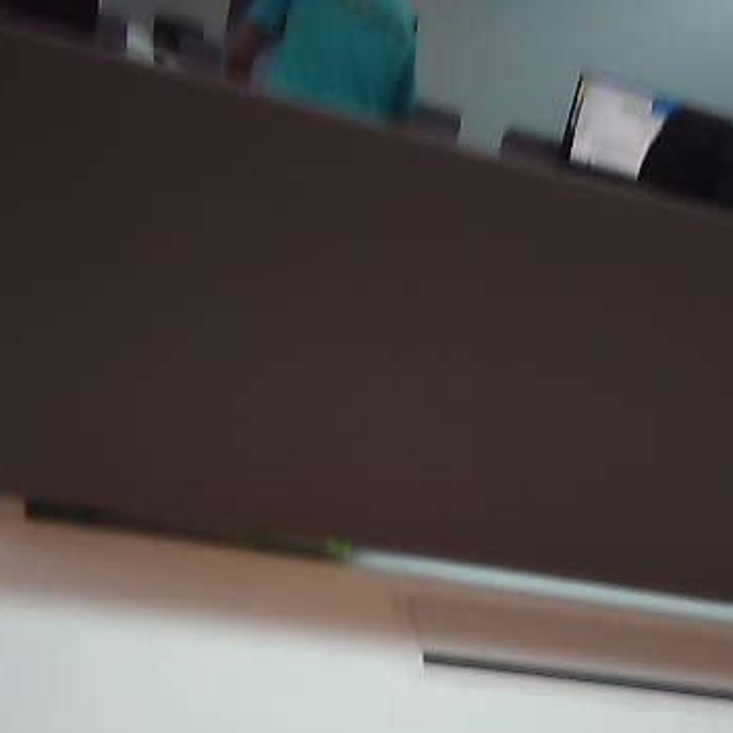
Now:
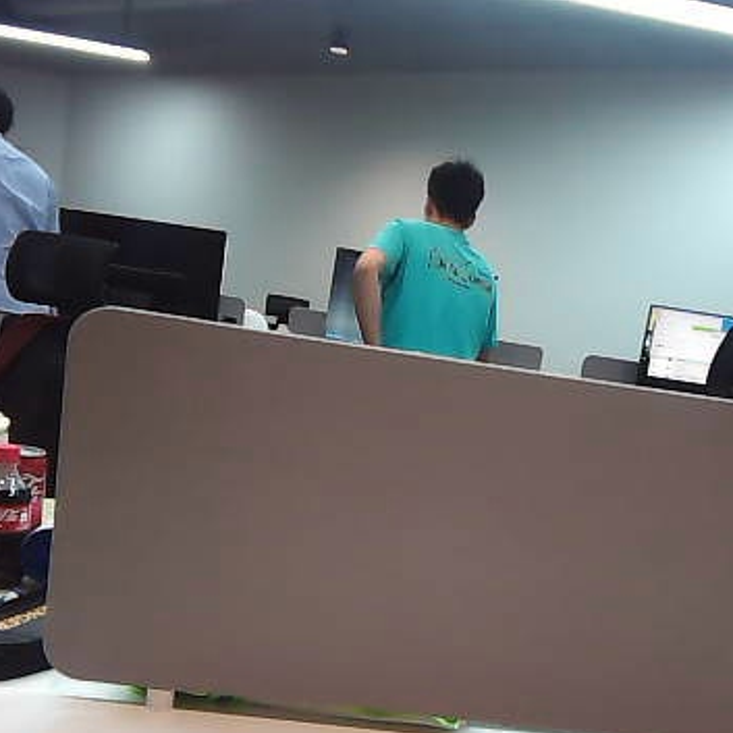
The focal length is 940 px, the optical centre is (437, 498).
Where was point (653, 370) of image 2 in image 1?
[575, 154]
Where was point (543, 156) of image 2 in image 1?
out of view
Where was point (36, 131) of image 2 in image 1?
out of view
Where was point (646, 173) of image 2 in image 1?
out of view
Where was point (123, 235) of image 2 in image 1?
out of view
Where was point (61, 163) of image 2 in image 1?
out of view
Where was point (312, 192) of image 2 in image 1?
out of view
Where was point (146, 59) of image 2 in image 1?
out of view
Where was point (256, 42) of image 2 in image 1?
out of view
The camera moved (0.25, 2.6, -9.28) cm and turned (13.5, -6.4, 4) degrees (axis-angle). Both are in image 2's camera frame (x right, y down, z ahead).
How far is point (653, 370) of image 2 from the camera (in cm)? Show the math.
Match in image 1: (575, 154)
Lens distortion: small
With the camera's turn undone = (575, 154) rotated by (-13.5, 6.4, -4) degrees = (658, 373)
Disparity in x = 658 - 653 = 5 px, too small to triangulate
Depth by eye ≈ 361.9 cm
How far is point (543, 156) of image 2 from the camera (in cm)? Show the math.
Match in image 1: out of view, so can't triangulate
Depth by eye ≈ 472.8 cm
